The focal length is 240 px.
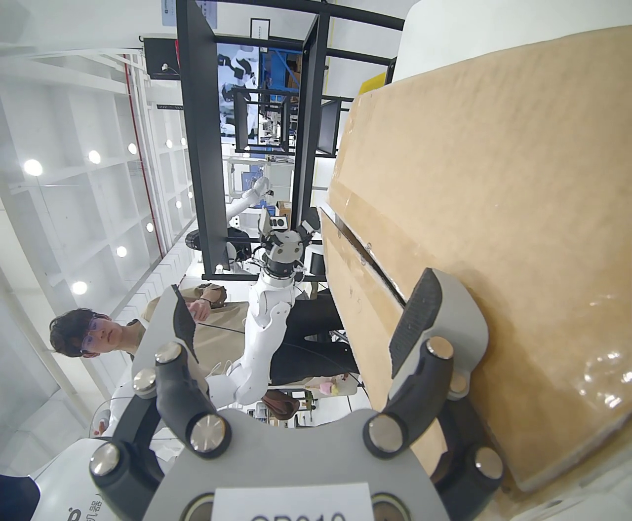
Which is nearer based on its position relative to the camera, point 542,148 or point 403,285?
point 542,148

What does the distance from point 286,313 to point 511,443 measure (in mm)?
520

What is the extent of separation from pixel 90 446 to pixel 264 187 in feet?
5.040

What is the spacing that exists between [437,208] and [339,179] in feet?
0.502

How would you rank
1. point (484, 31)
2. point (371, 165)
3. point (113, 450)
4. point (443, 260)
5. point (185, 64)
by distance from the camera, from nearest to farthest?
point (113, 450), point (443, 260), point (371, 165), point (484, 31), point (185, 64)

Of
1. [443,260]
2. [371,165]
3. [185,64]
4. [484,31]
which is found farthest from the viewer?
[185,64]

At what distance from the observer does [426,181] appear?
11.7cm

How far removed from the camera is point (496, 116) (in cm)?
7.9

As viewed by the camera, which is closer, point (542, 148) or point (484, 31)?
point (542, 148)

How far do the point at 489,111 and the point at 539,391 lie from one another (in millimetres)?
94

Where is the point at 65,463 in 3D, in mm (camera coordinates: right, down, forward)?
(-390, 325, 342)

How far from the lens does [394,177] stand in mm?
146

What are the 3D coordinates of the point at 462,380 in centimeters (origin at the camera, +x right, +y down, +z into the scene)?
(4.7, 3.7, 7.1)

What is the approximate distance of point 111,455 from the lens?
0.057 metres

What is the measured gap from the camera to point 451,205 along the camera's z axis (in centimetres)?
10.0

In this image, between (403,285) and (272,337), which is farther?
(272,337)

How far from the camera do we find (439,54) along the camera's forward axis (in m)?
0.342

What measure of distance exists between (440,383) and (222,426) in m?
0.056

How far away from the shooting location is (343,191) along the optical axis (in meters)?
0.232

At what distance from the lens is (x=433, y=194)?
11.2cm

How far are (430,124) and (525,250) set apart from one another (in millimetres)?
78

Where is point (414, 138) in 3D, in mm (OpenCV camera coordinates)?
(58, -67, 129)

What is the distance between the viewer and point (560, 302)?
2.37 inches
